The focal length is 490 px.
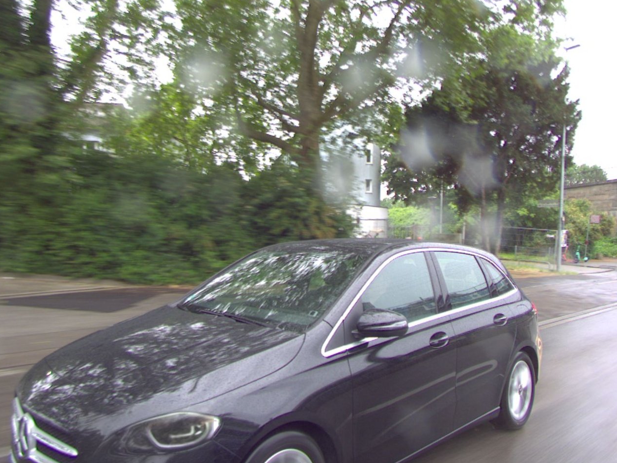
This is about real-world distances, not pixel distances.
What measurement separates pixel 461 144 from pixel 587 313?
38.6ft

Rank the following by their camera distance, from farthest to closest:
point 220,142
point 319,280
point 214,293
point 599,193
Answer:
point 599,193 > point 220,142 > point 319,280 > point 214,293

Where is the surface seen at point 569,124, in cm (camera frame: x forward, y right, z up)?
(2391, 1204, 476)

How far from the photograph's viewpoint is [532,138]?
86.3ft

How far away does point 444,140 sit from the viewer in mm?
22626

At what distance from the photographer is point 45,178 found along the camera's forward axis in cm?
1172

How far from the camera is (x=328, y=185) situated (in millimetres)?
16287

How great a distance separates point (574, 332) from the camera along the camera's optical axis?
882cm

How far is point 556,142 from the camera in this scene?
2431 centimetres

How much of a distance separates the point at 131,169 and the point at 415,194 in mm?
43071

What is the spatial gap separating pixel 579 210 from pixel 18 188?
1344 inches

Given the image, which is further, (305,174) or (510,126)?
(510,126)

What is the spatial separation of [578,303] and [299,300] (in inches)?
410

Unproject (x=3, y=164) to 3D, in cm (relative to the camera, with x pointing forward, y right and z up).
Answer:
(1282, -844, 180)

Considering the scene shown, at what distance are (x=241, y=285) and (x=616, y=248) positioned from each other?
141ft

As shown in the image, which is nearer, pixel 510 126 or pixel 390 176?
pixel 510 126

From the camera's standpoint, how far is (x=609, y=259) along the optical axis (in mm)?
32811

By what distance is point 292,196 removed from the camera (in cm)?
1729

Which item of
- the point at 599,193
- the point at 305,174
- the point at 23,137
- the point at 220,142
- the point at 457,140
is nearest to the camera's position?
the point at 23,137

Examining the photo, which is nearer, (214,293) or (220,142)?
(214,293)

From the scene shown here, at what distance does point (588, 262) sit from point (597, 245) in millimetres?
5611

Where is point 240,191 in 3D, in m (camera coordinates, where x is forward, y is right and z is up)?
(15.30, -2.16, 1.20)

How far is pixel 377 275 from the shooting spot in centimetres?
303
